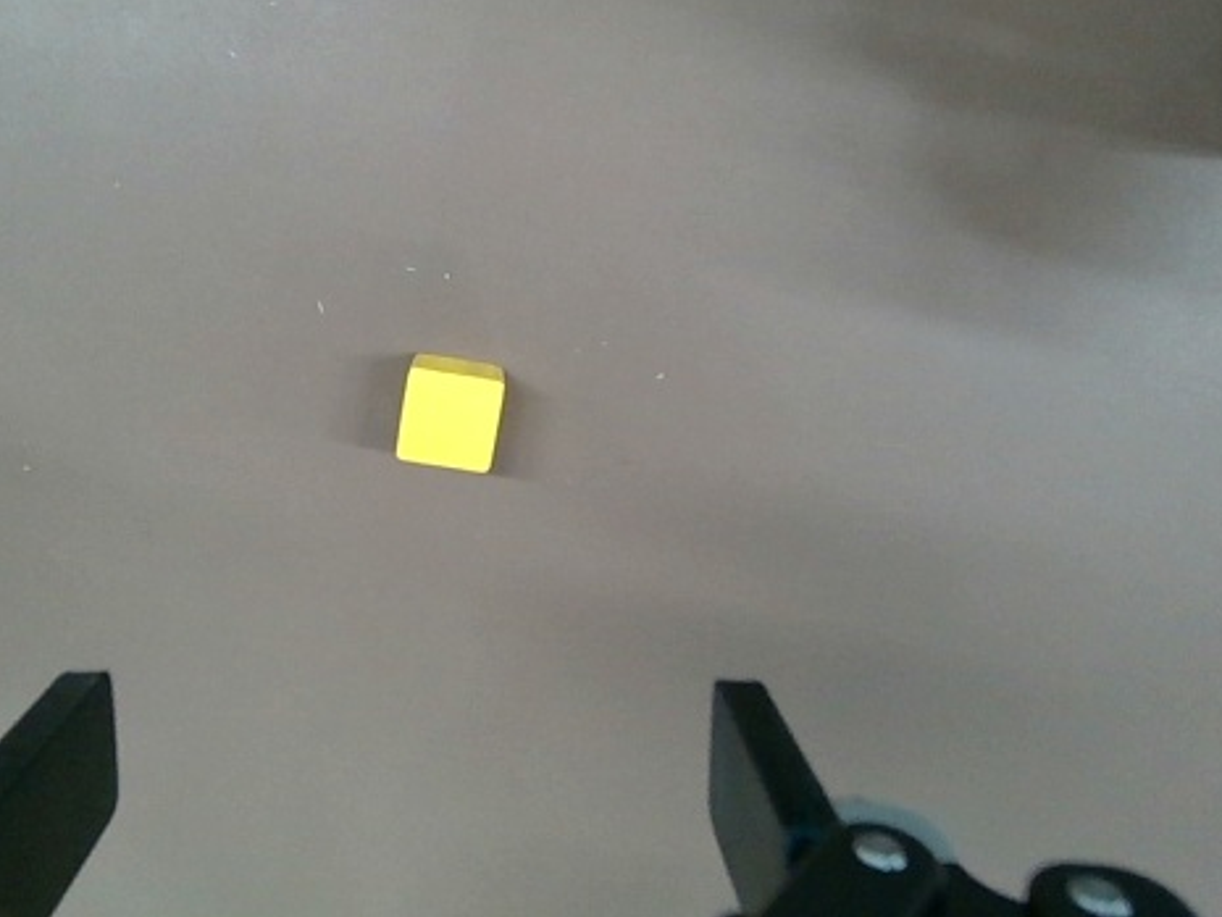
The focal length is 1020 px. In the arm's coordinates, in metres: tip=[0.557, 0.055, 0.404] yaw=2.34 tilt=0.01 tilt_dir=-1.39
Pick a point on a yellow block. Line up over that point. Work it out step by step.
Yellow block: pixel (450, 408)
Where the gripper would land: (470, 373)
Offset right in the picture ≈ -0.010 m
Offset up in the picture ≈ -0.018 m
Picture right, in the arm's axes = (cos(yaw), sin(yaw)) = (cos(2.34), sin(2.34)) = (-0.696, 0.718)
Picture up, in the arm's axes = (-sin(yaw), cos(yaw)) = (-0.718, -0.696)
Move = offset right × picture right + offset up × picture up = -0.010 × (-0.696, 0.718) + (-0.018) × (-0.718, -0.696) = (0.020, 0.005) m
New position = tip + move = (0.557, 0.055) + (0.020, 0.005) = (0.577, 0.060) m
Length of the move = √(0.020² + 0.005²) = 0.021 m
Lined up already (within 0.02 m)? 0.021 ≥ 0.02, so no
